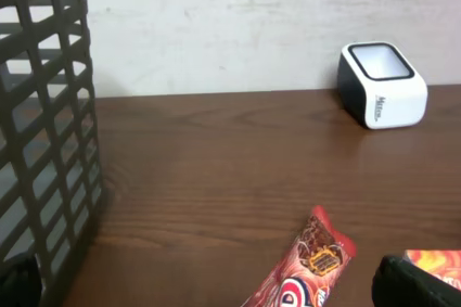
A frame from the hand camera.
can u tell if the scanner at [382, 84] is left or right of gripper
Right.
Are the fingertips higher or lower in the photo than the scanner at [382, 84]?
Lower.
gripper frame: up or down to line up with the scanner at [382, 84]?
Down.
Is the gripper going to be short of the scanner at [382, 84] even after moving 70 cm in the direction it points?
No.
